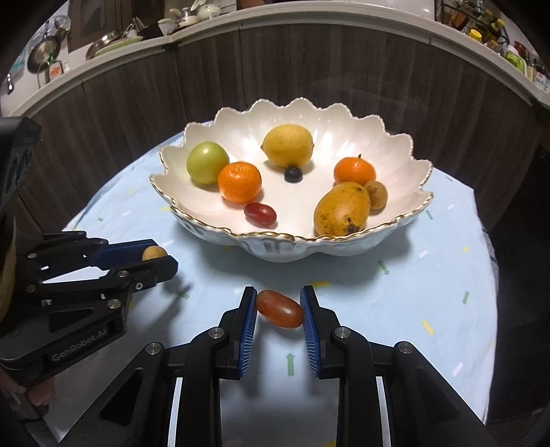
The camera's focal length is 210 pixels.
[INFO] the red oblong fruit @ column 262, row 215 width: 19 millimeters
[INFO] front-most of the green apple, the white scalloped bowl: the white scalloped bowl
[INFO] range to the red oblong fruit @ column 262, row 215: 187 millimeters
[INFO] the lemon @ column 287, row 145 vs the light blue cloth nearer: the light blue cloth
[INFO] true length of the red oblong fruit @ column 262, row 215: 32 millimeters
